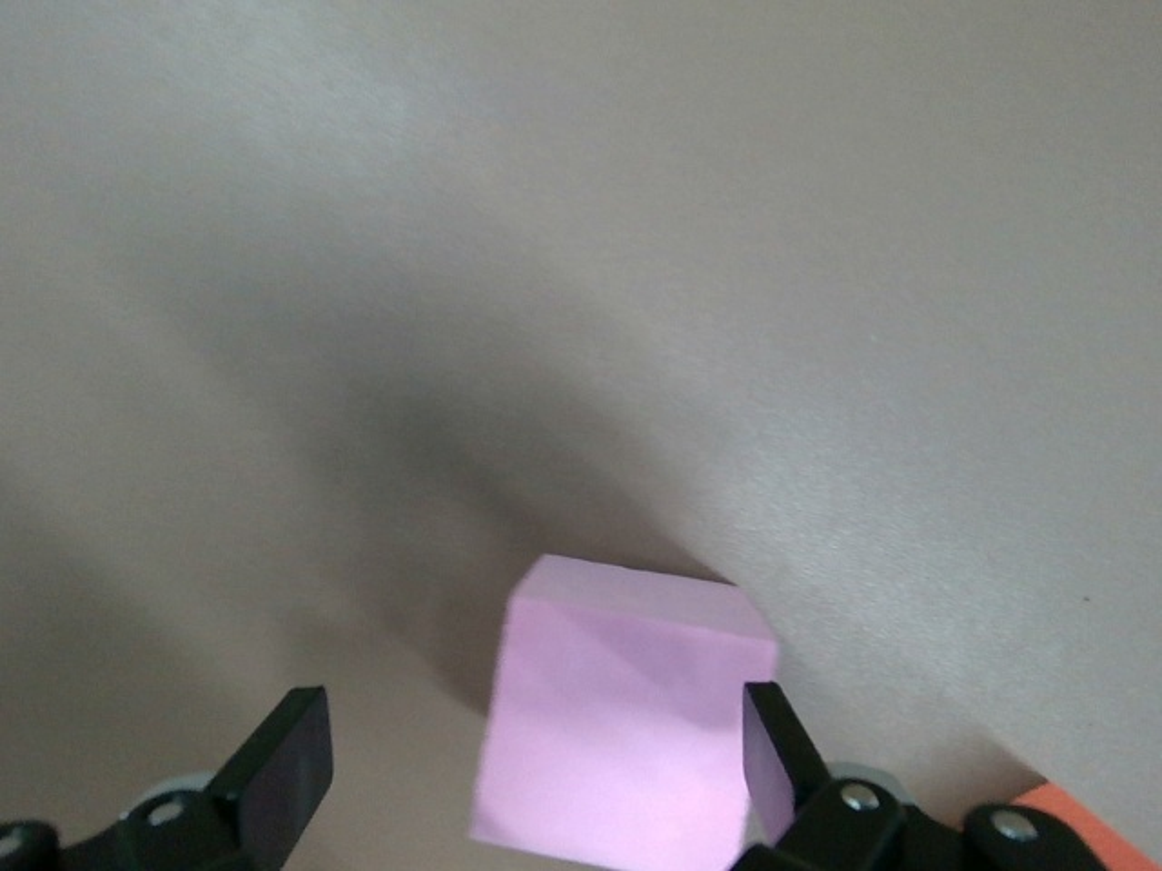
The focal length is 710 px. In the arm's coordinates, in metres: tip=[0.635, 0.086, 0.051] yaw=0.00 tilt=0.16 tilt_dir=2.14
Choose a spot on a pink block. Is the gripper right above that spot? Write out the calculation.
Pink block: pixel (610, 761)
Spot straight below the gripper: (538, 693)
Offset right in the image ≈ 0.017 m
Offset up in the image ≈ -0.014 m
Image right, in the arm's axes = (cos(yaw), sin(yaw)) = (cos(0.00), sin(0.00)) = (1.000, 0.000)
Image up, in the arm's axes = (-sin(yaw), cos(yaw)) = (0.000, 1.000)
Move = offset right · image right + offset up · image up = 0.017 · (1.000, 0.000) + (-0.014) · (0.000, 1.000) = (0.017, -0.014) m
Target = tip + move = (0.635, 0.086) + (0.017, -0.014) = (0.652, 0.072) m
Length of the move = √(0.017² + (-0.014)²) = 0.022 m
Lined up (within 0.02 m)? 0.022 ≥ 0.02, so no
